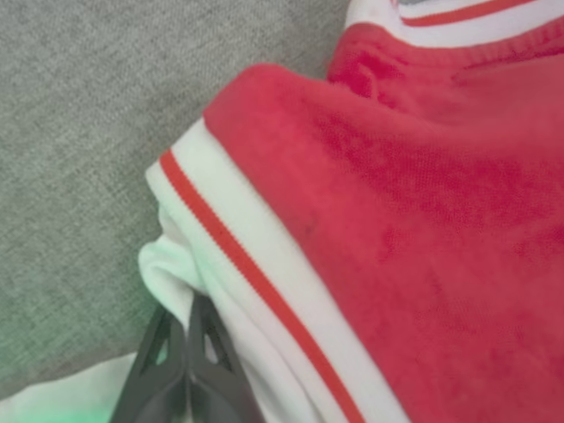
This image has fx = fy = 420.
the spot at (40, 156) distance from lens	10 centimeters
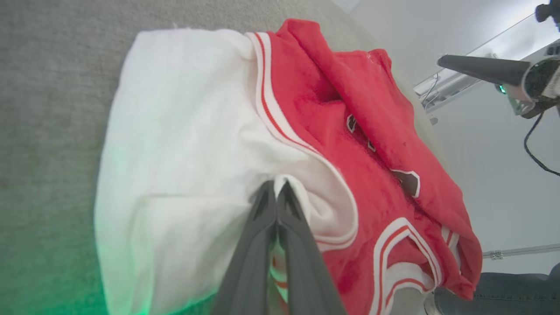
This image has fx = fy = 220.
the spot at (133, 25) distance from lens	10 centimeters
